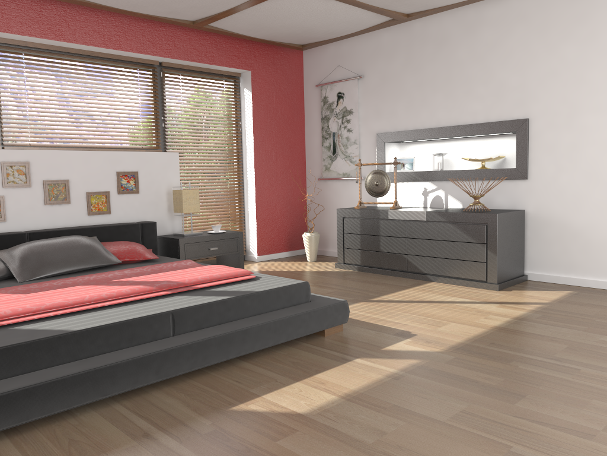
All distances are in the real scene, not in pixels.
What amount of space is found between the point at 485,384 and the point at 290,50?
480 cm

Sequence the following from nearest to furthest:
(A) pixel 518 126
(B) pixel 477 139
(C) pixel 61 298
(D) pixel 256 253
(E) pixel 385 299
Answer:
(C) pixel 61 298, (E) pixel 385 299, (A) pixel 518 126, (B) pixel 477 139, (D) pixel 256 253

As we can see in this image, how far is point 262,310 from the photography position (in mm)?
2886

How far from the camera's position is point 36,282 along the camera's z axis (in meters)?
3.10

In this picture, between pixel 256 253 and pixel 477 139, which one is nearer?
pixel 477 139

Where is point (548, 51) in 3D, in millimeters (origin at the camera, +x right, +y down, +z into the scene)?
(1982, -1424, 4260)

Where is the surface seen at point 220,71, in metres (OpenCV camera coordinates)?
(-0.89, -1.68, 5.65)

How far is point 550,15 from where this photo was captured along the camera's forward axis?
4219 mm

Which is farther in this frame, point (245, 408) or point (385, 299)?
point (385, 299)

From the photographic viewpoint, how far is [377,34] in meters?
5.45

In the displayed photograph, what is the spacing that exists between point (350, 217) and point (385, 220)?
0.44 meters

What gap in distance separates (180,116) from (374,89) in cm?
204

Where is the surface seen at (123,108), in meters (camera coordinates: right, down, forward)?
(-1.70, -1.13, 4.95)

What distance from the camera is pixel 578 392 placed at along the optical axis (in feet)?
7.18

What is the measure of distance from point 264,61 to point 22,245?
3372 mm

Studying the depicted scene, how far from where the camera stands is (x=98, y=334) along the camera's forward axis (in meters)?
2.25

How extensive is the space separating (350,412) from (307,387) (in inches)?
12.2

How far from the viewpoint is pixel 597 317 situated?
130 inches

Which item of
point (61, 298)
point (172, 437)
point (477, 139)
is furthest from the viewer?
point (477, 139)

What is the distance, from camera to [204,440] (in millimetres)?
1868

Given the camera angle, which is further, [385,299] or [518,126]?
[518,126]

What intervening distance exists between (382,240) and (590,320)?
202cm

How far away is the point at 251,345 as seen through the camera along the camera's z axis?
2.64m
